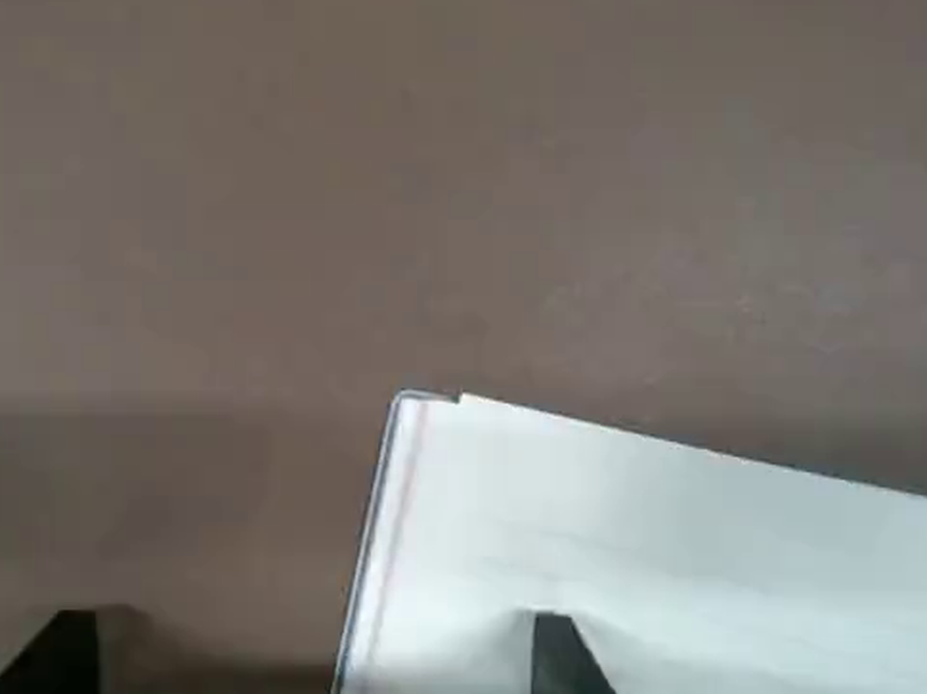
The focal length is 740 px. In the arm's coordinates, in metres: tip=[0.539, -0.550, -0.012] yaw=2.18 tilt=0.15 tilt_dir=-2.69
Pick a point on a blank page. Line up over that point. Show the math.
Blank page: at (765, 601)
Spot straight below the gripper: (319, 623)
Error right in the image: about 0.085 m
Error up in the image: about 0.009 m
Image right, in the arm's axes = (cos(yaw), sin(yaw)) = (cos(2.18), sin(2.18)) = (-0.572, 0.820)
Image up, in the arm's axes = (-sin(yaw), cos(yaw)) = (-0.820, -0.572)
Move = error right * image right + error up * image up = 0.085 * (-0.572, 0.820) + 0.009 * (-0.820, -0.572) = (-0.056, 0.065) m
Goal = tip + move = (0.539, -0.550) + (-0.056, 0.065) = (0.483, -0.485) m
Length of the move = sqrt((-0.056)^2 + 0.065^2) = 0.086 m
Lined up already (within 0.02 m)? 0.086 >= 0.02, so no
